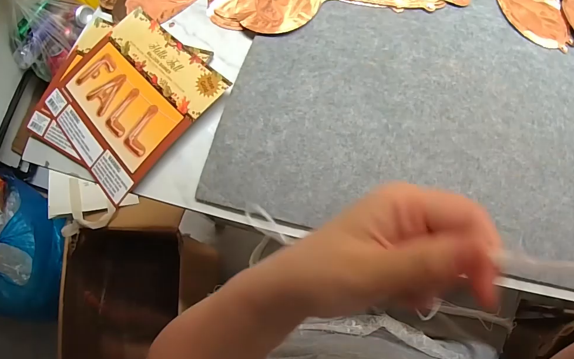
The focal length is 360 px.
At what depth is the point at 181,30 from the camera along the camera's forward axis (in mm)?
394

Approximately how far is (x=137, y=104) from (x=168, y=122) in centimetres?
5.1

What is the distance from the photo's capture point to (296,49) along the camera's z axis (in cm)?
36.5

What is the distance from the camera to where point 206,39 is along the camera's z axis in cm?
38.7

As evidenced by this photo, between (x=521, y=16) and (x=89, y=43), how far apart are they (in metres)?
0.561

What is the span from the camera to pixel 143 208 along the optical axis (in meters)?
0.695

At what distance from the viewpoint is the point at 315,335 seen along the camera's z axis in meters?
0.434

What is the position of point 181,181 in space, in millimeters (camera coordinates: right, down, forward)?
(-104, 0, 341)

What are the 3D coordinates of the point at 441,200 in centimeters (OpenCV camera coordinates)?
(7.2, 0.9, 15.7)

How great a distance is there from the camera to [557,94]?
34.1 cm

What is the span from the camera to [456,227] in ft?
0.498

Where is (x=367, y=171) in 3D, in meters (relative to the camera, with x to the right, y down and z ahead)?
(0.073, -0.008, 0.324)

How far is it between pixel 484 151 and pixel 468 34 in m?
0.153

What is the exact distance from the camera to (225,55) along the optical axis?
0.377 meters

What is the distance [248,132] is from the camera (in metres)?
0.340

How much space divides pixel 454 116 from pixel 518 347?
0.518 metres
